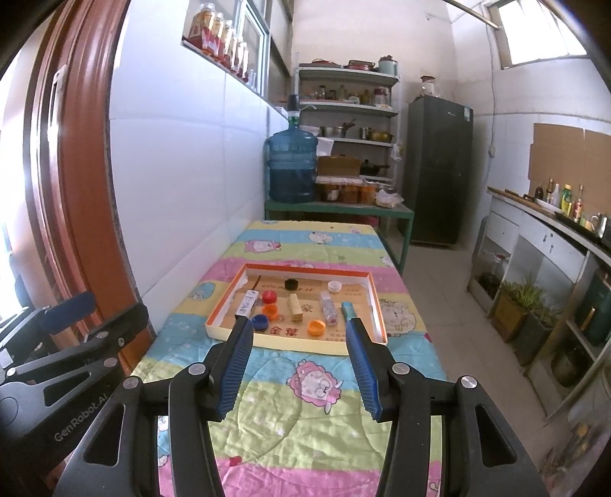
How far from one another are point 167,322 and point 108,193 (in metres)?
0.268

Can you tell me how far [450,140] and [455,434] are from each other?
2372 millimetres

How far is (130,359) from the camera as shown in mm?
302

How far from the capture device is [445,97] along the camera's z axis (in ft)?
6.029

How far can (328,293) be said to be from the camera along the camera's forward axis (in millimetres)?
467

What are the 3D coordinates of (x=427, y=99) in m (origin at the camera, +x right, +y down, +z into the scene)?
(1.118, -1.434, 1.502)

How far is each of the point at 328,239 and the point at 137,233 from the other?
0.602 metres

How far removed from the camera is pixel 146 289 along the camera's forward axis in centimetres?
35.5

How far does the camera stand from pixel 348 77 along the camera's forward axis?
1822 mm

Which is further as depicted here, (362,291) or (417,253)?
(417,253)

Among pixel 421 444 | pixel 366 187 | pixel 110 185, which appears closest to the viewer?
pixel 421 444

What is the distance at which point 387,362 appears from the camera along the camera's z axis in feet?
0.273

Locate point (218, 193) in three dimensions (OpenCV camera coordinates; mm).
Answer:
(-242, -201, 642)

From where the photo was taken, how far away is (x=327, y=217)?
143.7 centimetres

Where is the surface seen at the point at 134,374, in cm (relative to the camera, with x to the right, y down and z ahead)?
(-27.1, 18.3, 27.9)

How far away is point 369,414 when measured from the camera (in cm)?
25.6

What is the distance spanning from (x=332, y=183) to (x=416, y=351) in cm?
103.5

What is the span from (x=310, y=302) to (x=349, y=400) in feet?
0.741

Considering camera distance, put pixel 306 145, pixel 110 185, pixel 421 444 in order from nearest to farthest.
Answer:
pixel 421 444
pixel 110 185
pixel 306 145

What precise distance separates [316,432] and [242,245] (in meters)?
0.606

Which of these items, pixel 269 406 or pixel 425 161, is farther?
pixel 425 161

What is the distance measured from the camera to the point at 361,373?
0.090 meters

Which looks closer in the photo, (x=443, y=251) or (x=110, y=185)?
(x=110, y=185)
